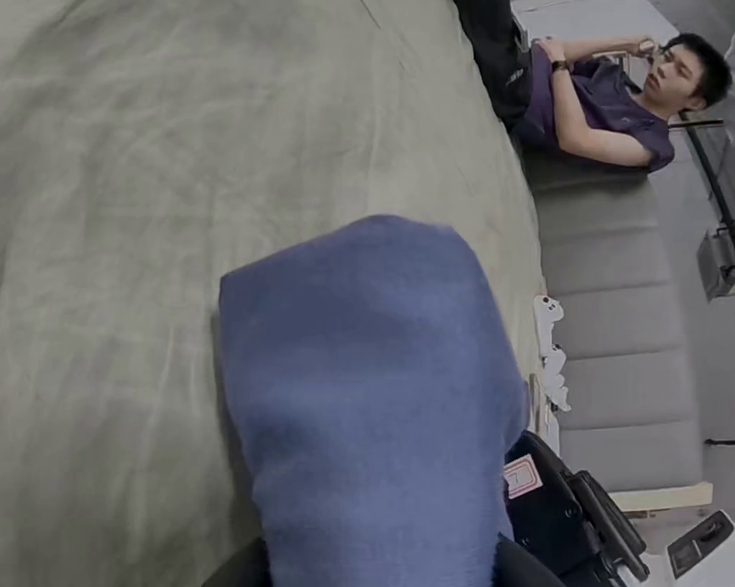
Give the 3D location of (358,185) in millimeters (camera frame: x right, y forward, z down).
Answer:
(-4, 152, -41)

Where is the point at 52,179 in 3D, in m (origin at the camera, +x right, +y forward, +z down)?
(-0.051, 0.053, -0.020)

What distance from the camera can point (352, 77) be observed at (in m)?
0.164

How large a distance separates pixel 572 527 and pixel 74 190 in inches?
8.51

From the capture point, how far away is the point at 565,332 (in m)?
0.901

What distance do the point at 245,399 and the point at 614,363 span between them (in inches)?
37.88

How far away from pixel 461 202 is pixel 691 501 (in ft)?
2.941

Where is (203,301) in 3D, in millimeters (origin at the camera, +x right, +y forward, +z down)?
(-34, 81, 1)

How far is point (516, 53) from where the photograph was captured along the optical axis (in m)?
0.718

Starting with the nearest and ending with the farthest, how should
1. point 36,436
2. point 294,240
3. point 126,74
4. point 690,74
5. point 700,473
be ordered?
point 36,436 < point 126,74 < point 294,240 < point 700,473 < point 690,74

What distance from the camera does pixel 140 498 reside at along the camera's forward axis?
2.32 inches

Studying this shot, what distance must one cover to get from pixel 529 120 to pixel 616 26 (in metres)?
2.556

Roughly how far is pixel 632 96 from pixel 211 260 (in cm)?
123.1

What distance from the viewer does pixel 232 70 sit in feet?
0.314

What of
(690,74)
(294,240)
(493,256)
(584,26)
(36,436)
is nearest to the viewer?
(36,436)

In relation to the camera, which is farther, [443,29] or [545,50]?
[545,50]

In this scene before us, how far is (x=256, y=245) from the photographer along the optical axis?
0.098m

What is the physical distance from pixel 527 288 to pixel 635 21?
3.074 metres

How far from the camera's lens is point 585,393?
831mm

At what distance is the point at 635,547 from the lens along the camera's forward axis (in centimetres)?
15.0

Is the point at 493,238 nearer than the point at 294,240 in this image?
No

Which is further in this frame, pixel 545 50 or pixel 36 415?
pixel 545 50

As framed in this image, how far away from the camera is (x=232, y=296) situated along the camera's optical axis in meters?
0.082
